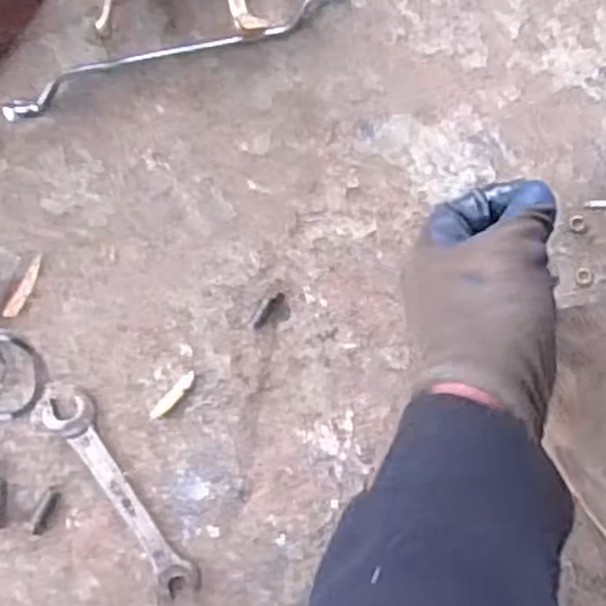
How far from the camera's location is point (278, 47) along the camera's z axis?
0.546 m

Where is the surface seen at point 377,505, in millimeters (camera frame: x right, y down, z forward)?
(31, 83, 346)

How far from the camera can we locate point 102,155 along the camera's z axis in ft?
1.873

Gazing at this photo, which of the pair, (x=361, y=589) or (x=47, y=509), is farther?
(x=47, y=509)

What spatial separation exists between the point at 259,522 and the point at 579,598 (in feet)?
0.703

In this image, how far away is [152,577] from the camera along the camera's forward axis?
578 mm

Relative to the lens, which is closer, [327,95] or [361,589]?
[361,589]

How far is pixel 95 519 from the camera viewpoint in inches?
23.03

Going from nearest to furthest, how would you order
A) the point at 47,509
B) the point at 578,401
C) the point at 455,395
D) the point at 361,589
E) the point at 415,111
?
the point at 361,589, the point at 455,395, the point at 578,401, the point at 415,111, the point at 47,509

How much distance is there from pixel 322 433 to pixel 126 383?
139 millimetres

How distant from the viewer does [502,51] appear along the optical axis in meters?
0.522

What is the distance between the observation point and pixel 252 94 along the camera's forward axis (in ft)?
1.802

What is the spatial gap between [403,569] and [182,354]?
0.290m

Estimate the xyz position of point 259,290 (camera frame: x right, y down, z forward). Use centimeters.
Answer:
(-2.9, -1.0, 56.0)

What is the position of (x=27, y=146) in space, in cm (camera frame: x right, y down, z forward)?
(-19.6, -11.3, 57.8)

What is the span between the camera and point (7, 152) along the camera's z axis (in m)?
0.581

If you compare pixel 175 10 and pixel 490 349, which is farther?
pixel 175 10

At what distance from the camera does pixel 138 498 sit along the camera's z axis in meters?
0.578

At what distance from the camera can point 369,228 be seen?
54.6 centimetres

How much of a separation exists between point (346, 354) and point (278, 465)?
0.088m

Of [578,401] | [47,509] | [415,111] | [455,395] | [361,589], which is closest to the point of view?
[361,589]

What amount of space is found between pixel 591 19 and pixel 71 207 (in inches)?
15.07
